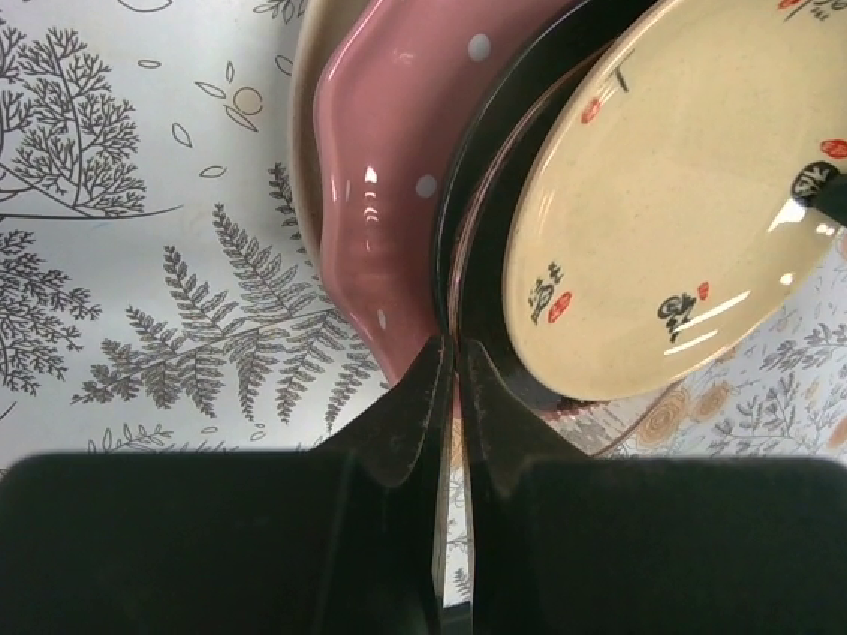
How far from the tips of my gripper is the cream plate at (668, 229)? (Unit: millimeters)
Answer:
That's about 99 mm.
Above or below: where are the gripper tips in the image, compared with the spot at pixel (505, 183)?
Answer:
In the image, the gripper tips are below the spot at pixel (505, 183).
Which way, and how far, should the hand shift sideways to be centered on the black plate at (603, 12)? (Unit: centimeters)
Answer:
4 cm right, more or less.
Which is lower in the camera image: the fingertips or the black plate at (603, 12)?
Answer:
The fingertips are lower in the camera image.
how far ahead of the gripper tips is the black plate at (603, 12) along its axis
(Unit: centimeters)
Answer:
Around 7 cm forward.
